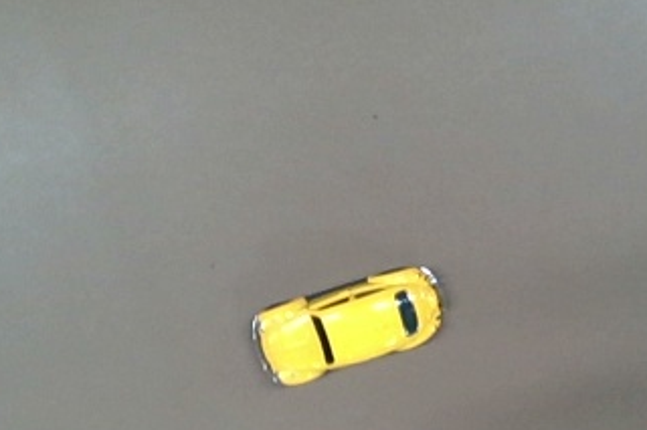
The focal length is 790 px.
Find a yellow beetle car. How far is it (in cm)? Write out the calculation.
Position in the image: (371, 317)
Edge pixels: (262, 353), (439, 296)
Size in the image = √((439 - 262)² + (353 - 296)²) = 186 px
Actual size ≈ 10.8 cm
Distance = focal length · actual size / size in the image = 790 · 10.8 / 186 = 45.9 cm
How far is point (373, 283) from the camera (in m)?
0.458
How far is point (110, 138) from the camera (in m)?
0.443
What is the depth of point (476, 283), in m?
0.472
